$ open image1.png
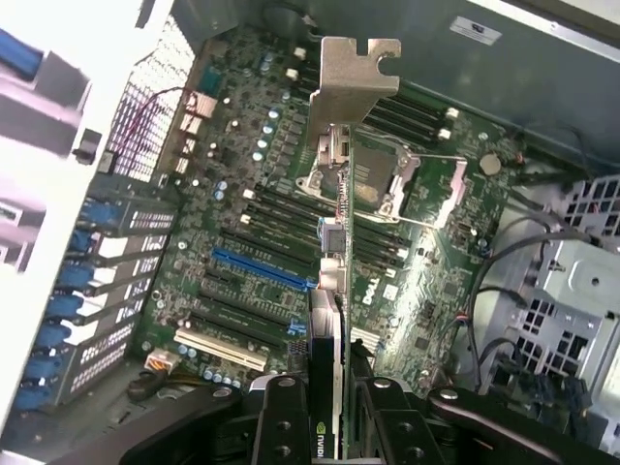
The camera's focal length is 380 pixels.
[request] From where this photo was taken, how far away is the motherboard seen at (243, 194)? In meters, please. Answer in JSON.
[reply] {"estimate_m": 0.351}
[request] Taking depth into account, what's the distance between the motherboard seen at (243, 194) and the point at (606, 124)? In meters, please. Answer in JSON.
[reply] {"estimate_m": 0.303}
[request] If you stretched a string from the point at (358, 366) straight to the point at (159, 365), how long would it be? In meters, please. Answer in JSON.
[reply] {"estimate_m": 0.254}
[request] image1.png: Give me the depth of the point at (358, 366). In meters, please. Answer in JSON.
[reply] {"estimate_m": 0.130}
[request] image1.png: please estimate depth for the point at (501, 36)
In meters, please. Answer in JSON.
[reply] {"estimate_m": 0.242}
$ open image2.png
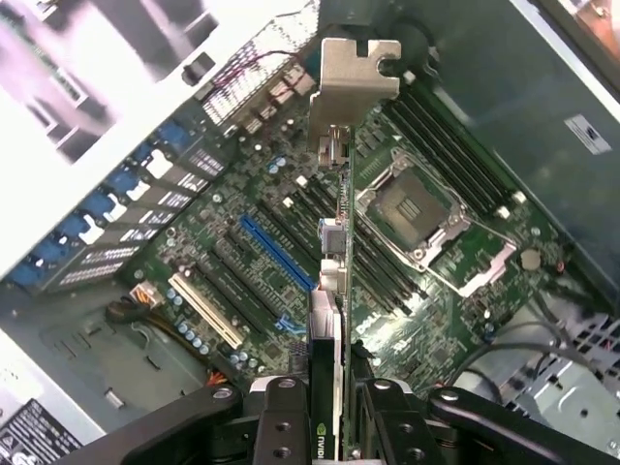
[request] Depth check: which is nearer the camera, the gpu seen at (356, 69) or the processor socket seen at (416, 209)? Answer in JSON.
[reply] {"estimate": "gpu"}
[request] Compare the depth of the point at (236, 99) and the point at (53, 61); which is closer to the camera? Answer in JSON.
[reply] {"estimate": "point at (236, 99)"}
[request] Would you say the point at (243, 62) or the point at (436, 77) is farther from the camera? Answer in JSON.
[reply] {"estimate": "point at (436, 77)"}
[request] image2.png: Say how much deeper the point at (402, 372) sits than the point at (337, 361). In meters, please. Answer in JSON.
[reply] {"estimate_m": 0.228}
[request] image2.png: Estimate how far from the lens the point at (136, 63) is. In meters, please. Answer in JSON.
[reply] {"estimate_m": 0.359}
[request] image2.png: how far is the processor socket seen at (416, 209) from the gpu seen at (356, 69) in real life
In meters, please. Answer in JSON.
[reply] {"estimate_m": 0.258}
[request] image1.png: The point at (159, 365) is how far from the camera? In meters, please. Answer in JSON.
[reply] {"estimate_m": 0.326}
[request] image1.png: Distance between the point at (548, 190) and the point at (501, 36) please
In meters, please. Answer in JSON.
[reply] {"estimate_m": 0.198}
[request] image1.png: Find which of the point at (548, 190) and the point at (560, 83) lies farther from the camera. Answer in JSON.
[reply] {"estimate": "point at (548, 190)"}
